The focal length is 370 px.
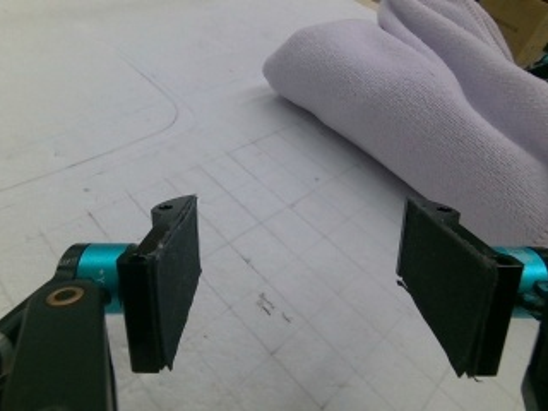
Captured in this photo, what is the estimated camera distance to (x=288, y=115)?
245 mm

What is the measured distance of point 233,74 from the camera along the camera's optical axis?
269mm

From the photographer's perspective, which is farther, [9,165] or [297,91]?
[297,91]

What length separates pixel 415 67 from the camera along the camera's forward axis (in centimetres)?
20.2

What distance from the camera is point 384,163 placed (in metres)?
0.207

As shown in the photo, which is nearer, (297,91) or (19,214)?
(19,214)

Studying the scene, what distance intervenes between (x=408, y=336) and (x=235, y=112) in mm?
161

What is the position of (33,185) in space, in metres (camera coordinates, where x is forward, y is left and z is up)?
(0.163, 0.108, 0.009)

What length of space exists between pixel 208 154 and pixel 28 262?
9.9 cm

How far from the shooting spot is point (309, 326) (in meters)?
0.144

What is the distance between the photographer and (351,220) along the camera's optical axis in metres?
0.189

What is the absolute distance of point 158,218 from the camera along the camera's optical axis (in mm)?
89

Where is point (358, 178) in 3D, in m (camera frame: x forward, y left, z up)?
(0.214, -0.048, 0.015)

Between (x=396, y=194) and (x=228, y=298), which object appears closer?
(x=228, y=298)

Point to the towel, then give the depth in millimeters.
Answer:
[451, 120], 184 millimeters

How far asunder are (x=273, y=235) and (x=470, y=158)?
10.1 centimetres

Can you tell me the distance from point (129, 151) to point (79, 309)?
0.472 feet

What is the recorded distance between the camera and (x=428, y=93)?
0.190 m
